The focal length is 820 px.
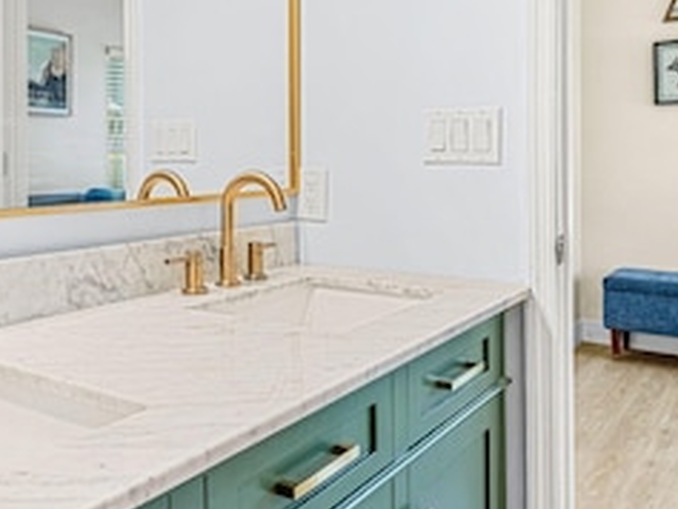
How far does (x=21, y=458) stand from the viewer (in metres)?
0.95

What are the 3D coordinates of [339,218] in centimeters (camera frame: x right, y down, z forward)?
(-1, -9, 196)

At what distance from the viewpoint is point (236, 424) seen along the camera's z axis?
85 cm

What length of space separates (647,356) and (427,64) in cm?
328

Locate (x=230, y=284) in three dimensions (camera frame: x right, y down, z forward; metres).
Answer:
(-0.23, 0.06, 1.69)

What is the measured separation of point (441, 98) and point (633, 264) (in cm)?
340

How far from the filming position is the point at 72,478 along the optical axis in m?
0.69

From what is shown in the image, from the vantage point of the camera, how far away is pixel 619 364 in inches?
177

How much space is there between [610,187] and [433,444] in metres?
3.83

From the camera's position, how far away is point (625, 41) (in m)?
4.73

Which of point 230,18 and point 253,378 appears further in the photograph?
point 230,18

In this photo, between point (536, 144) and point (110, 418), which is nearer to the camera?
point (110, 418)

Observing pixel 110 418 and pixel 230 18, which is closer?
pixel 110 418

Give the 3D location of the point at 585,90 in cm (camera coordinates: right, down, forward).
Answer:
(136, -96, 487)

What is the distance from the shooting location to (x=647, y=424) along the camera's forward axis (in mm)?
3601

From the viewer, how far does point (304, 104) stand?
196cm

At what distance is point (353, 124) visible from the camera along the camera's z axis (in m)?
1.91

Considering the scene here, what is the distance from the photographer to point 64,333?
4.01ft

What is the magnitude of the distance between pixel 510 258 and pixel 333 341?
65 centimetres

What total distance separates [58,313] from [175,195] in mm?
434

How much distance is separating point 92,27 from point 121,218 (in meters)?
0.38
